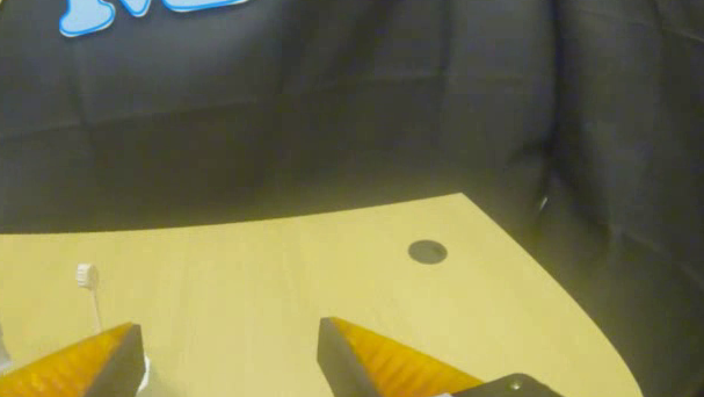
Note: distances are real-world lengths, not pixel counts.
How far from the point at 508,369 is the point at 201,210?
1.963ft

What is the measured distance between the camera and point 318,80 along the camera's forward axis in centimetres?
59.2

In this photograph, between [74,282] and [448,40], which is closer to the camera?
[74,282]

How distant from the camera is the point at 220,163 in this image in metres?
0.627

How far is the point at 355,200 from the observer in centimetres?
71.7

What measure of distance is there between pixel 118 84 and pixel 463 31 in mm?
621

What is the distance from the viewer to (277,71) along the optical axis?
1.867ft

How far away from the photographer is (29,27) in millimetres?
405

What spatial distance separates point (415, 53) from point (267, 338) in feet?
1.778

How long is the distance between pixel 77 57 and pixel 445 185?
2.441 feet

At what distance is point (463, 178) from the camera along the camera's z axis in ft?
2.380

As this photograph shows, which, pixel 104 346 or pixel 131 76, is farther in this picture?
pixel 131 76

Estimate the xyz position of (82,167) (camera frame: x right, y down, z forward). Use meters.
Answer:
(-0.500, -0.060, 0.564)

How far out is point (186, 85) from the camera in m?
0.545

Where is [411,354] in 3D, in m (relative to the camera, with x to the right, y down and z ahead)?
(0.025, 0.062, 0.122)

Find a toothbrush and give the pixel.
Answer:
[89,273]

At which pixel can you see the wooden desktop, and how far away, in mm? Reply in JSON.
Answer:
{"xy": [273, 287], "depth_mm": 437}

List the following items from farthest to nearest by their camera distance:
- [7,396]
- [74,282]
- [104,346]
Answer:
[74,282]
[104,346]
[7,396]

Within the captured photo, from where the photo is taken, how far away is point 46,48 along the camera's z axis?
43.9 centimetres
